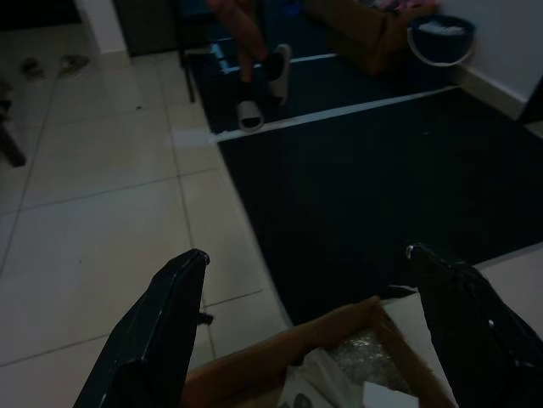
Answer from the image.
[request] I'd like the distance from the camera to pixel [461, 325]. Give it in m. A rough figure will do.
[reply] 0.08 m
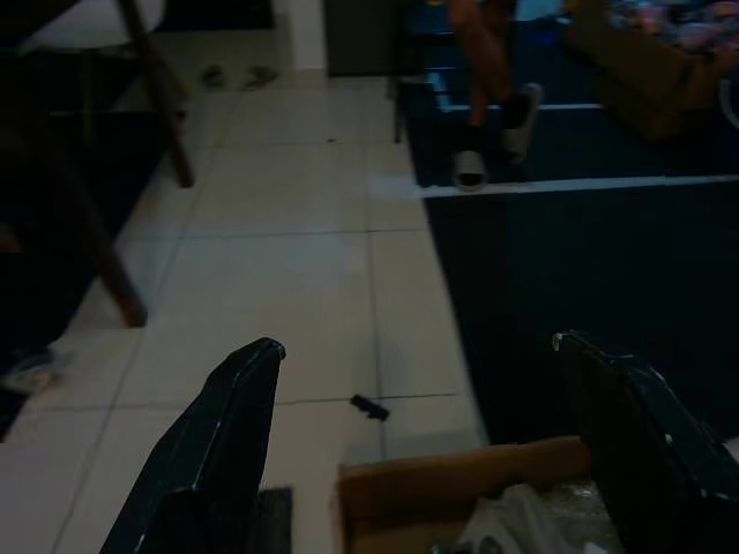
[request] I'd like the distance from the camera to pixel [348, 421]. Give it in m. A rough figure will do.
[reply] 0.94 m
